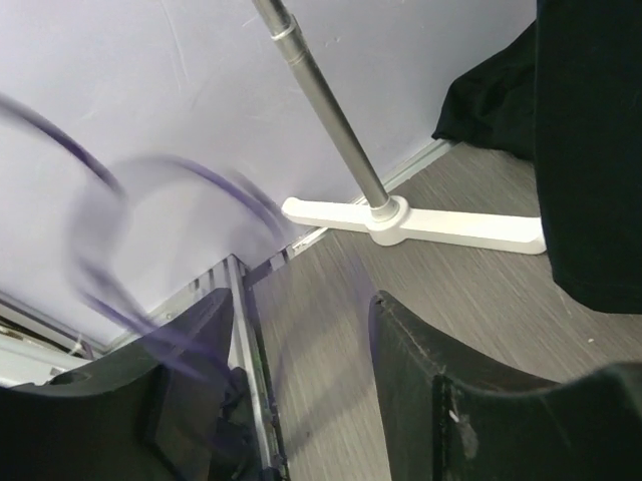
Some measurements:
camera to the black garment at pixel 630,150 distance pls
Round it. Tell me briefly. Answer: Around 7 in.
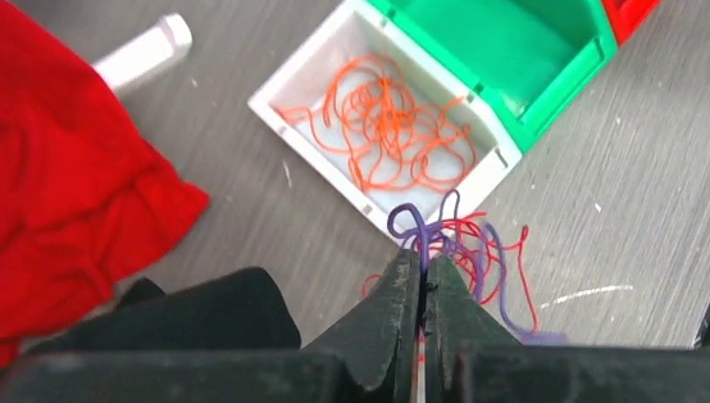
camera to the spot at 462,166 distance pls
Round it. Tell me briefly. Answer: Around 19 in.
